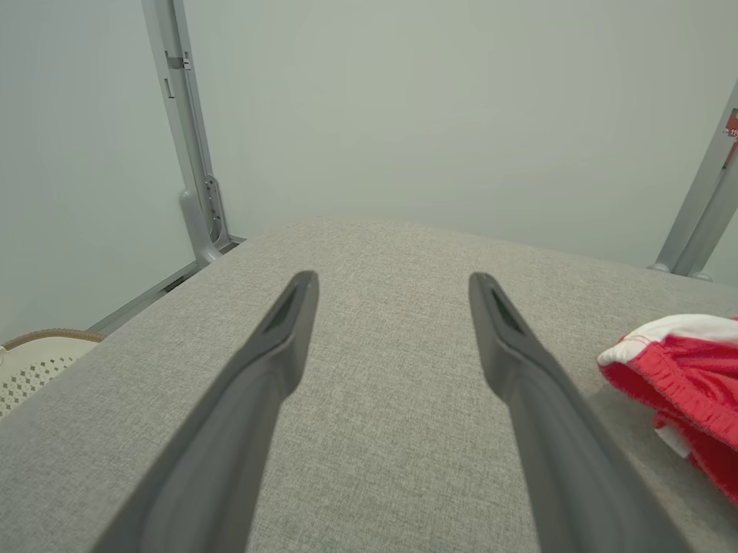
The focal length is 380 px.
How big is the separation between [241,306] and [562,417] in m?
0.288

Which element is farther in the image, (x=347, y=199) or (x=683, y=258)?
(x=347, y=199)

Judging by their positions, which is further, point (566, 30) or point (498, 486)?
point (566, 30)

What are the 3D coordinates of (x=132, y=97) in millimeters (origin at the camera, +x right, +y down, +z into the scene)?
(-411, -312, 644)

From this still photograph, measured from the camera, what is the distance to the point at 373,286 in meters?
0.330

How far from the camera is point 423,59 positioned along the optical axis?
610 millimetres

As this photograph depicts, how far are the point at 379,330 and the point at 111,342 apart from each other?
0.212 meters

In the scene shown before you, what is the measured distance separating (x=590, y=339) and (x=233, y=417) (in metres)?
0.278

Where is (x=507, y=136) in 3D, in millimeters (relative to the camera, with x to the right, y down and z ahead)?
(238, -239, 621)

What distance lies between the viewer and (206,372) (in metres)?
0.256

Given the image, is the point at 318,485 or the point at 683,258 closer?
the point at 318,485

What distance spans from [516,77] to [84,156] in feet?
2.319

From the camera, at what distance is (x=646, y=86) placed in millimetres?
512

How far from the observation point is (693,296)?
0.328 metres

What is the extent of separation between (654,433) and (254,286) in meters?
0.309

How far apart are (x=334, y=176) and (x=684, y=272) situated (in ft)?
2.222

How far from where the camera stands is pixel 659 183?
0.568m

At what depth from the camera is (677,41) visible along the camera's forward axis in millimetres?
472

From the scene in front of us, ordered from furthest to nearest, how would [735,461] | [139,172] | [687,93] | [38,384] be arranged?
1. [139,172]
2. [38,384]
3. [687,93]
4. [735,461]

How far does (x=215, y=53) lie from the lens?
74.5cm

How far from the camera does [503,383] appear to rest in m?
0.083

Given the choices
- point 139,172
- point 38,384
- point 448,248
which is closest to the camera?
point 448,248

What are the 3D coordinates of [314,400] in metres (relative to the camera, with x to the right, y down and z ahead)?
(-0.033, 0.077, 0.234)
